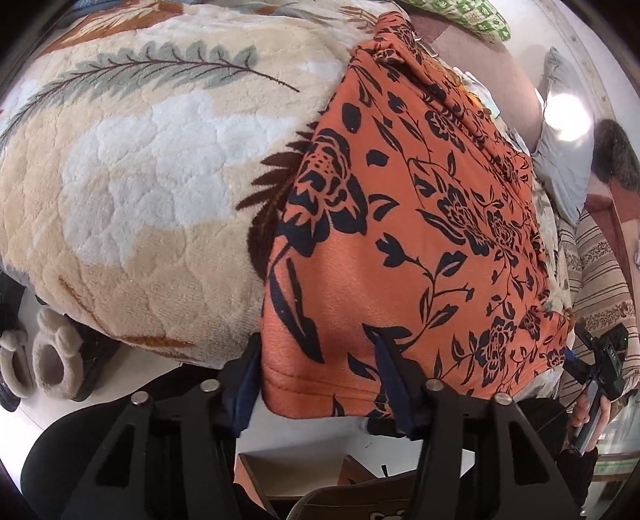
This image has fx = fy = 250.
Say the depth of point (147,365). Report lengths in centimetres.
About 38.7 centimetres from the camera.
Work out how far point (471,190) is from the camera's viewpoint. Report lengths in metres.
Roughly 0.204 metres from the viewpoint.
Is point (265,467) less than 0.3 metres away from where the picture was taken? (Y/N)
N.
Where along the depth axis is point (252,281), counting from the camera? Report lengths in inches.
Its depth is about 4.2 inches.
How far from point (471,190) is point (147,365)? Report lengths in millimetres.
Estimated: 603 millimetres.
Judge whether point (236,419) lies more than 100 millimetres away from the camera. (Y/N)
N.
